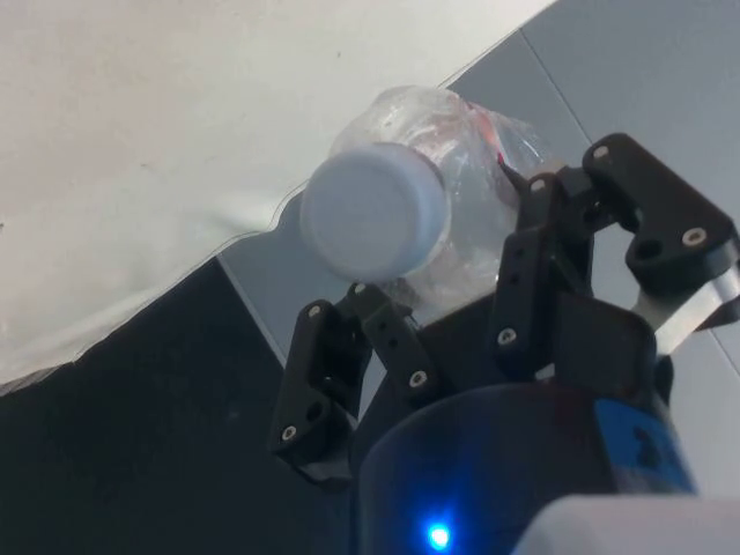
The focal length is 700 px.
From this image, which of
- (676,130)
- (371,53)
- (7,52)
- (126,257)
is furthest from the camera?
(676,130)

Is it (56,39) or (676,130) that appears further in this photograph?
(676,130)

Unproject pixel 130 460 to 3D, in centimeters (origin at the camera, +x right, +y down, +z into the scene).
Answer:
(-39.1, 27.6, 114.3)

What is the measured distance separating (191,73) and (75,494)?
831 mm

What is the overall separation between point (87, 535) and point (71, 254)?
1.999ft

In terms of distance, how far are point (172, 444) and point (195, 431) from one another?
0.06 m

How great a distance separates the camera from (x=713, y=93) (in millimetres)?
1243

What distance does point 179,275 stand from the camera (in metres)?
0.90

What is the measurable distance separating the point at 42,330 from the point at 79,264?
0.18m

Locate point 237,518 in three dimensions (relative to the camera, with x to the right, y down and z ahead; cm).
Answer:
(-24.1, 40.8, 126.2)

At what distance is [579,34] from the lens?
129.0 cm

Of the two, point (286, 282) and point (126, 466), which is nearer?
point (126, 466)

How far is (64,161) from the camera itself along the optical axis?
42.8 centimetres

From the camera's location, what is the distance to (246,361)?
1.46 meters

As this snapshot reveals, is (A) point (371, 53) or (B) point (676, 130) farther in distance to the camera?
(B) point (676, 130)

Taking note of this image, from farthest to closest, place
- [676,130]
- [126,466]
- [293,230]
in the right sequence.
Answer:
[293,230] → [676,130] → [126,466]

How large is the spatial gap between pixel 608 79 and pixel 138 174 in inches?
40.39

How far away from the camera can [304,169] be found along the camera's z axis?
76.9 centimetres

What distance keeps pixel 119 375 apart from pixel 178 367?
132 millimetres

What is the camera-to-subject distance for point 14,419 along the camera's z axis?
1.02m

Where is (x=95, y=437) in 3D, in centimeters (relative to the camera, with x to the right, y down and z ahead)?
(-43.4, 23.1, 111.0)

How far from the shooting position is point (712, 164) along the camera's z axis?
1.26 m

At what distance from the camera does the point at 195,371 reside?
133.7cm
